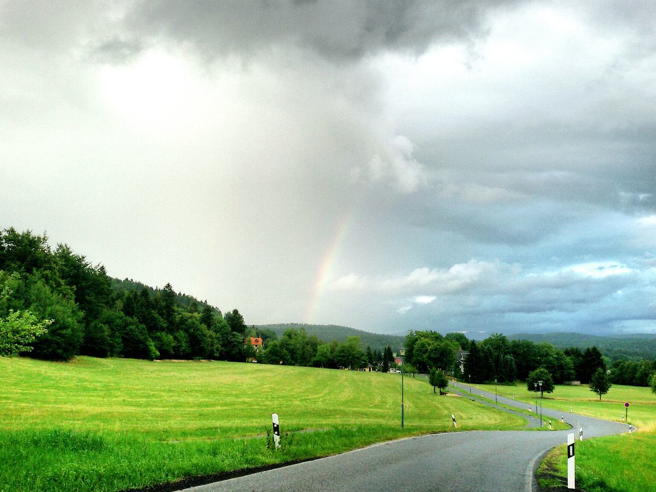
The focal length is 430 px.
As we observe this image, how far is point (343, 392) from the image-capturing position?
2915 inches

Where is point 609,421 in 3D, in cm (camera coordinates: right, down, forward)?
(4020, 2507, 6087)

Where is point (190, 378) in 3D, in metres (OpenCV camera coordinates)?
(-21.74, 21.11, 68.48)

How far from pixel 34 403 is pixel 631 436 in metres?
44.3

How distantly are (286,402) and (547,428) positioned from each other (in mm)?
28749

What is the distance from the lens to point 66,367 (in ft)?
168

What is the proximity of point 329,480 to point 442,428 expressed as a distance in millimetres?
23711

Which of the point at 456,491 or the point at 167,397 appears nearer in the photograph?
the point at 456,491

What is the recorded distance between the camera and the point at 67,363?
188ft

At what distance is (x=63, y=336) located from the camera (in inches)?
2197

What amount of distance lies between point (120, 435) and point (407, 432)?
14.5 metres

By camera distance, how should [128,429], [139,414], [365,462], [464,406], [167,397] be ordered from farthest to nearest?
[464,406]
[167,397]
[139,414]
[128,429]
[365,462]

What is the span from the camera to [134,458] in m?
11.0

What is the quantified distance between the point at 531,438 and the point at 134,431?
24036 millimetres

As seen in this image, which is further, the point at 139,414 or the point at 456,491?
the point at 139,414

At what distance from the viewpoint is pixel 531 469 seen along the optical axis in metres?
13.0

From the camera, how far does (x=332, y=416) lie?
39343mm

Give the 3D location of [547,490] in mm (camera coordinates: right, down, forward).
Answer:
(5204, 5789, 10119)

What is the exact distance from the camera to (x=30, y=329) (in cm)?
1657

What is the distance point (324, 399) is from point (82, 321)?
148 ft

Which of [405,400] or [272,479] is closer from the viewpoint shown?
[272,479]

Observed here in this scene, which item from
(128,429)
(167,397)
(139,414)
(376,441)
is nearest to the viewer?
(376,441)

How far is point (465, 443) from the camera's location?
799 inches
